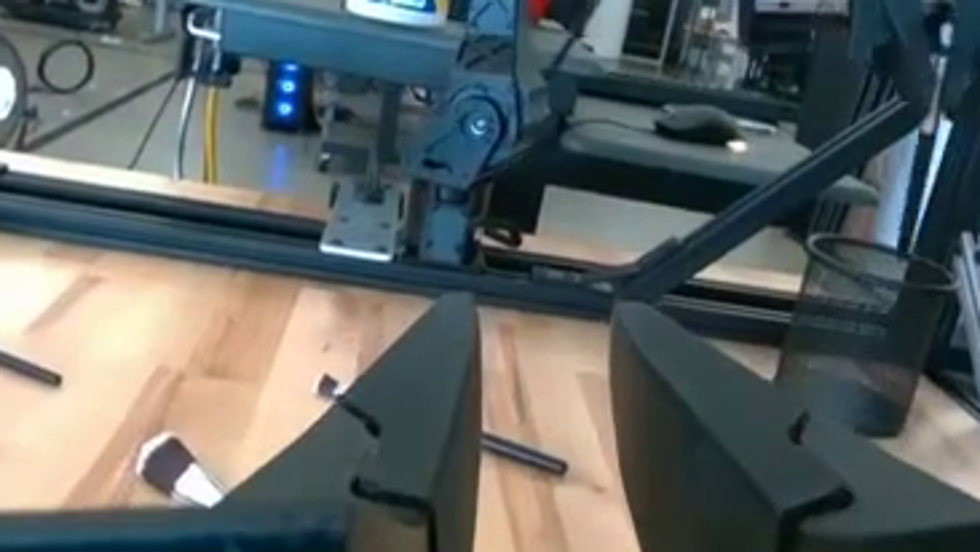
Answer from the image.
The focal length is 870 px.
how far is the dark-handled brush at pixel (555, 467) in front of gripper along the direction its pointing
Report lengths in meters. 0.250 m
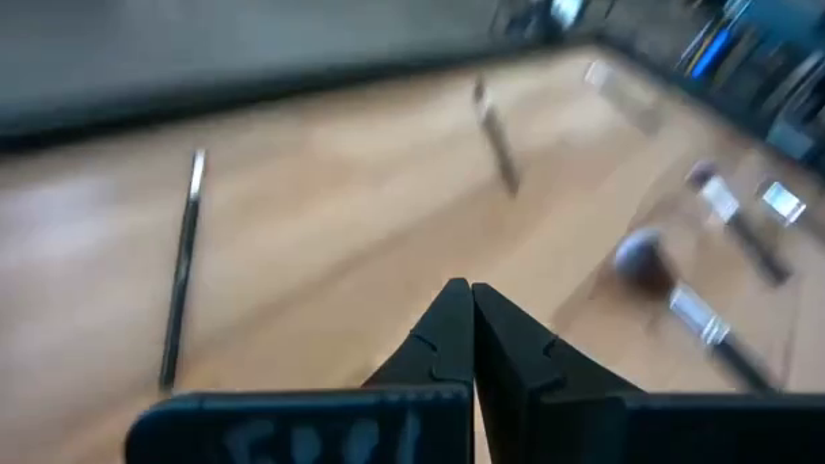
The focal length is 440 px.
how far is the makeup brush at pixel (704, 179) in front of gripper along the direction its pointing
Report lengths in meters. 0.285 m
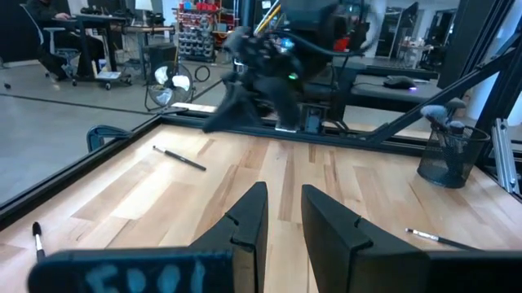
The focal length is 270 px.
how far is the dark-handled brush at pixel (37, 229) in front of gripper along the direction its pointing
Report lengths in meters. 0.162 m
